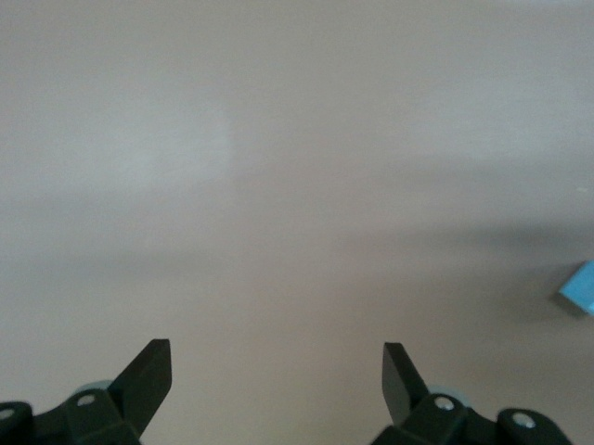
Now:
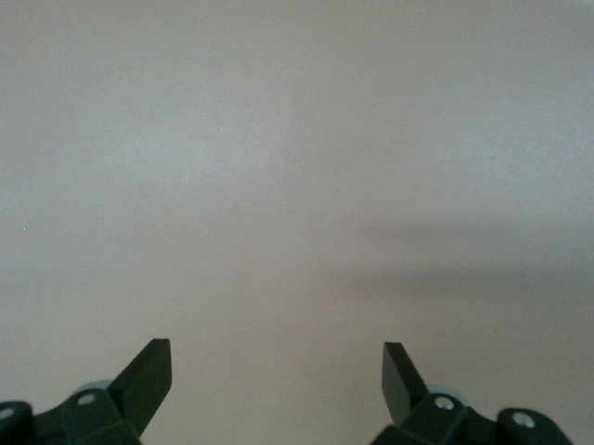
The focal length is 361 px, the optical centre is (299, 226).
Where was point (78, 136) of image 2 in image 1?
out of view
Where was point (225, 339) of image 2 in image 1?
hidden
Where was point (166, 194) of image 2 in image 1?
[32, 246]
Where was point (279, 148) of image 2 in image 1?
[143, 188]
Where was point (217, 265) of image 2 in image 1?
[97, 316]
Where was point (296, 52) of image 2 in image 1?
[145, 79]
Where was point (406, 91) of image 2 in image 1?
[274, 111]
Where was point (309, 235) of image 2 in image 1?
[187, 278]
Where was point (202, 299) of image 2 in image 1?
[88, 352]
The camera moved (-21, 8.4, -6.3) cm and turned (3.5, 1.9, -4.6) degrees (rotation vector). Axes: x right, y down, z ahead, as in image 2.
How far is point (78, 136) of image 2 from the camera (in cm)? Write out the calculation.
In image 1: out of view, so can't triangulate
Estimated depth ≈ 59.1 cm
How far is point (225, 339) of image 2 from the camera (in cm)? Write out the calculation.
In image 1: hidden, so can't triangulate
Estimated depth ≈ 61.8 cm
